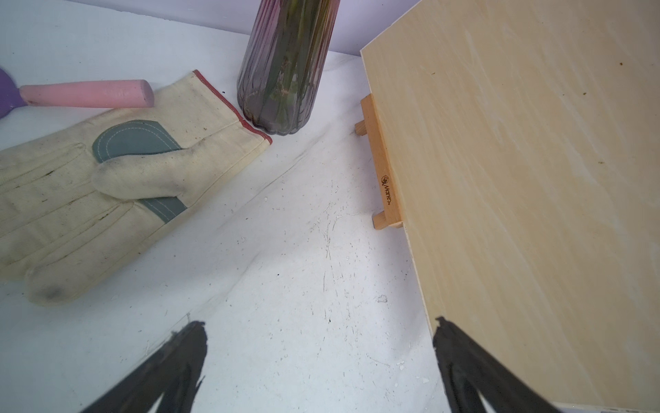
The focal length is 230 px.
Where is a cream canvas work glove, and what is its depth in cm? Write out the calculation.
Pixel: (99, 185)
Endpoints: (77, 124), (156, 240)
Span in the image = sqrt((156 - 77)^2 + (240 - 124)^2) = 140 px
Actual span ≈ 13.4 cm
Distance = focal length * actual span / span in the image = 230 * 13.4 / 140 = 22.0 cm
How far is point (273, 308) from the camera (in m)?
0.241
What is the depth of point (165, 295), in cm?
21.0
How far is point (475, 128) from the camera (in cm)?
24.3
